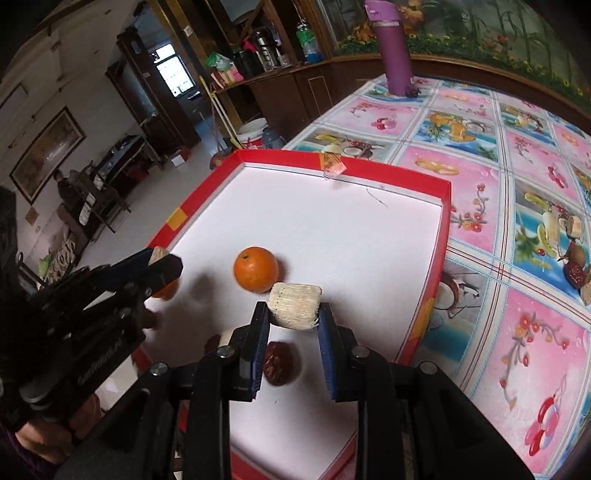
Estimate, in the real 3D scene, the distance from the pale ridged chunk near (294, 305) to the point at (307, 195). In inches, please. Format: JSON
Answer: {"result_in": 5.5}
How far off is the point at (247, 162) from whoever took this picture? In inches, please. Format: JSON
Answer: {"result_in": 11.3}
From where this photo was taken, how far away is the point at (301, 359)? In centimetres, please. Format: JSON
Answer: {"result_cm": 13.5}
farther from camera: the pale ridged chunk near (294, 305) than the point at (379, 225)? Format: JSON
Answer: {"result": false}
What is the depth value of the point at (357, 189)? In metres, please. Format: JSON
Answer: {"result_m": 0.211}
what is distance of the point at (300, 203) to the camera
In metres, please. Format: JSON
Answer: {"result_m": 0.220}
